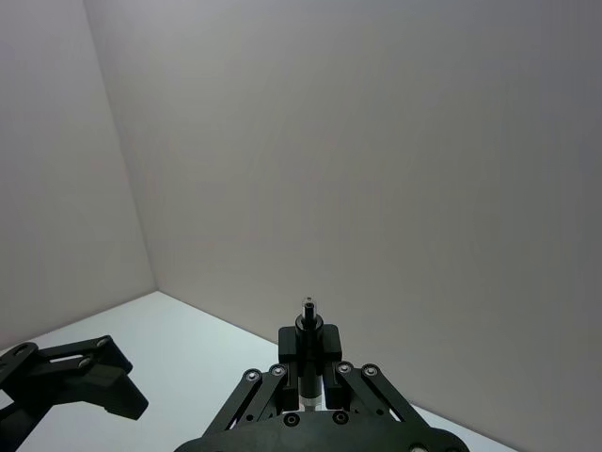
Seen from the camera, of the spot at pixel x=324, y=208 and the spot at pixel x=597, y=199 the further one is the spot at pixel x=324, y=208.
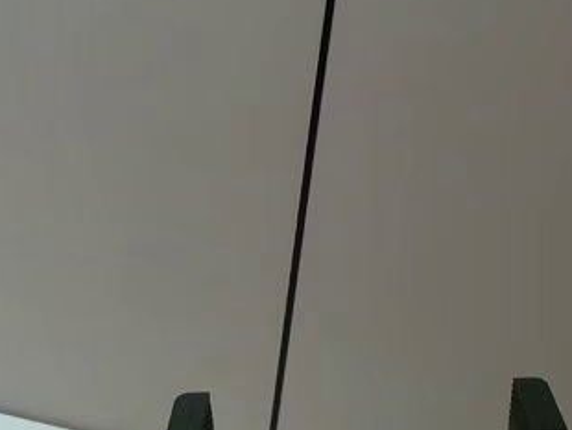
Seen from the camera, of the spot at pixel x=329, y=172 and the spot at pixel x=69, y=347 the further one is the spot at pixel x=69, y=347.
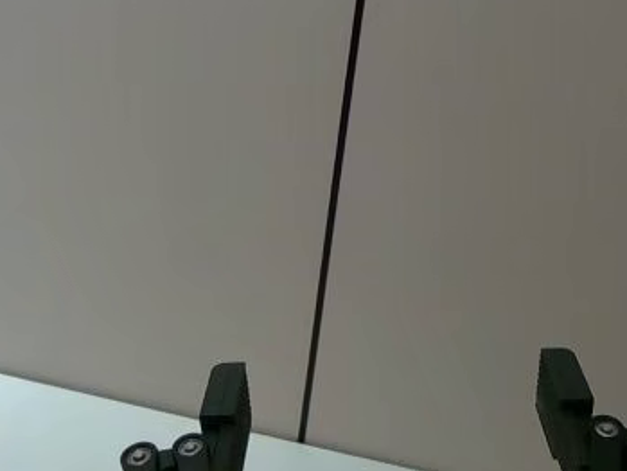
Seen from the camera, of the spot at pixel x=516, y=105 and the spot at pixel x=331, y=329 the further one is the spot at pixel x=331, y=329.
